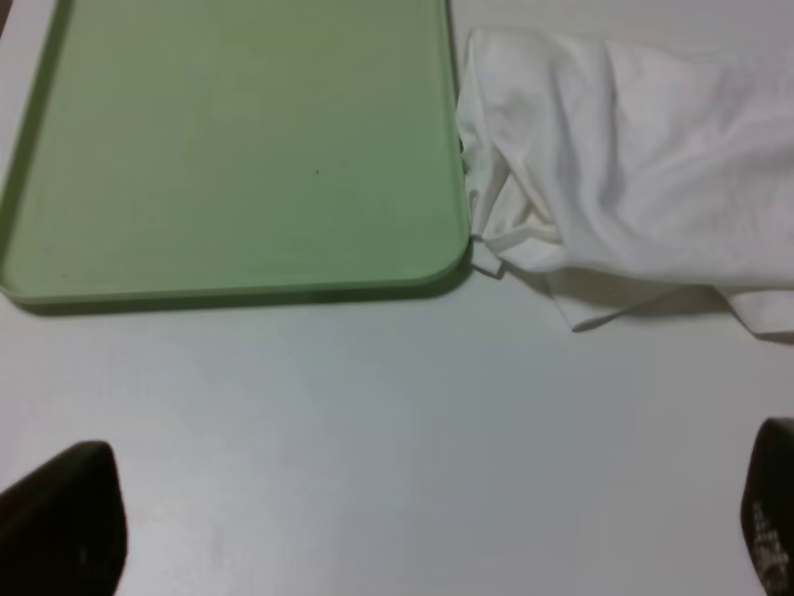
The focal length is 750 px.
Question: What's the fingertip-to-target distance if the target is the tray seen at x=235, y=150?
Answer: That's about 32.3 cm.

